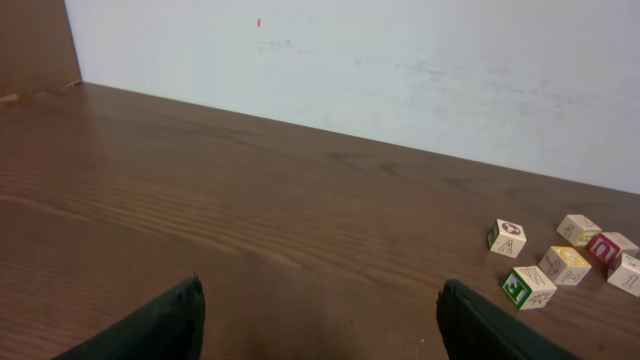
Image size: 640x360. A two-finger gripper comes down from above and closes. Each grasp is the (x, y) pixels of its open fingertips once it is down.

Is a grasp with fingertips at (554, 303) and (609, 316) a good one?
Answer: No

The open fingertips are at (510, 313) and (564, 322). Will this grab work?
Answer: No

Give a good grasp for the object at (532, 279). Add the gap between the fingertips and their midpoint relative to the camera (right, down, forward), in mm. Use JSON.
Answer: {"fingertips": [[495, 265], [550, 327]], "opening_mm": 75, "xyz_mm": [200, 114, 324]}

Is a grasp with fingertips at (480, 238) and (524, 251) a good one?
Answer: Yes

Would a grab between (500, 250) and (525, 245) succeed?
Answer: No

